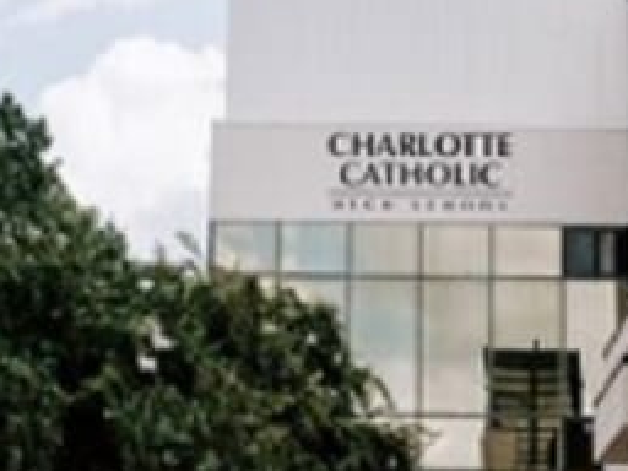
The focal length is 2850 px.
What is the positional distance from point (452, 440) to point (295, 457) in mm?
21792

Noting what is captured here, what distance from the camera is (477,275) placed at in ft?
183

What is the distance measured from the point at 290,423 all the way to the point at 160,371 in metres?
2.11

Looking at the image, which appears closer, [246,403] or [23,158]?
[246,403]

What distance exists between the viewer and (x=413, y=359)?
55560 mm

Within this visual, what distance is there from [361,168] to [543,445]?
639cm

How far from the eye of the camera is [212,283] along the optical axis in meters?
34.1

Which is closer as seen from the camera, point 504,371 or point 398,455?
point 398,455

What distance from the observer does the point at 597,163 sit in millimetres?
55859

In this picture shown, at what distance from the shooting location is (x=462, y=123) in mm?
56052

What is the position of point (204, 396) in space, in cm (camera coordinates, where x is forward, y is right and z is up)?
(3241, -124, -183)

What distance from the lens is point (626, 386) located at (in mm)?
34320

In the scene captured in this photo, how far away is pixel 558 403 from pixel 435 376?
7.98ft

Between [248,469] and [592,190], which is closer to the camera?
[248,469]

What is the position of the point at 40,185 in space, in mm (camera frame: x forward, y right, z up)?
(64201, -6186, 1135)

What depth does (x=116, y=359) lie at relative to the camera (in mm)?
32664

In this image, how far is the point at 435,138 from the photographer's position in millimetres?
55782

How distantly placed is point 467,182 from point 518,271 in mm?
2000

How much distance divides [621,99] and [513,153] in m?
2.62

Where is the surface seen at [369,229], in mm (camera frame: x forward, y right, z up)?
(55764, 1077, 121)

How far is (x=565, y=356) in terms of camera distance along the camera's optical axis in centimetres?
5577
